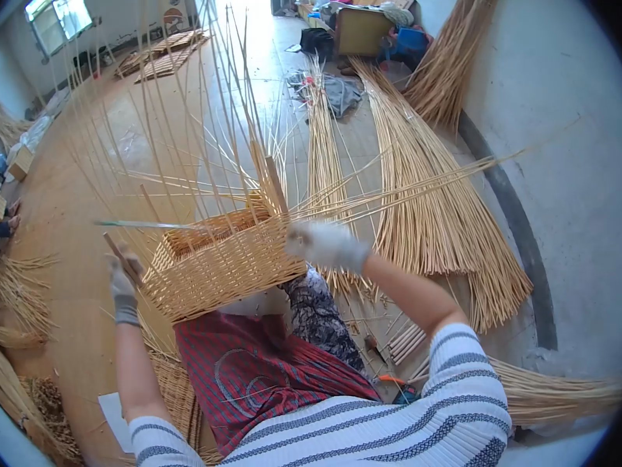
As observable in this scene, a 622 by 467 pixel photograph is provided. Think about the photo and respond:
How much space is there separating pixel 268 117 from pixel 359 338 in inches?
51.11

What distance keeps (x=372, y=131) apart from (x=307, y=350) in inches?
51.09

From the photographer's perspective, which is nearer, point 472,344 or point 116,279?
point 472,344

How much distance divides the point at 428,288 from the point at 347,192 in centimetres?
82.6

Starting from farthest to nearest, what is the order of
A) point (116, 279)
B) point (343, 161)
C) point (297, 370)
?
point (343, 161) > point (297, 370) > point (116, 279)

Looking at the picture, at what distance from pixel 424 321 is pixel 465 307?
0.778 metres

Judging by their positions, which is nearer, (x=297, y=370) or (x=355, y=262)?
(x=355, y=262)

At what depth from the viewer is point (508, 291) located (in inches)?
35.22

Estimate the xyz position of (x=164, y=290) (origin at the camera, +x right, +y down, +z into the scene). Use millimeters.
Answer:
(-357, 142, 495)

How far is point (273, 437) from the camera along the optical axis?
0.228m

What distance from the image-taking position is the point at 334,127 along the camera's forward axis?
4.257ft

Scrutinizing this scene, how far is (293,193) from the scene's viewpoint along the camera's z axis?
1111mm

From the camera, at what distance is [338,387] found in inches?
18.64

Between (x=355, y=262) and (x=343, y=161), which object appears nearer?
(x=355, y=262)

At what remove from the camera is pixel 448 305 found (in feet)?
1.134

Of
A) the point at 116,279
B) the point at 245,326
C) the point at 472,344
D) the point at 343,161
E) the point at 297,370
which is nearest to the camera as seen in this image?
the point at 472,344

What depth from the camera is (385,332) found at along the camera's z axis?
2.939ft

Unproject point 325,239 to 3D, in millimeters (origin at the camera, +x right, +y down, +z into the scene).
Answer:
(25, 10, 405)

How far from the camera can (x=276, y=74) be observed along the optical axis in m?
1.567

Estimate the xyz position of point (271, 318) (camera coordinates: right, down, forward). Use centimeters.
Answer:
(-15.5, 33.7, 90.4)

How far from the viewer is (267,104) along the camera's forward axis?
1.401 meters

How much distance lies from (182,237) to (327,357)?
0.680 metres

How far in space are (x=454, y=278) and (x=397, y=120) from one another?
952mm
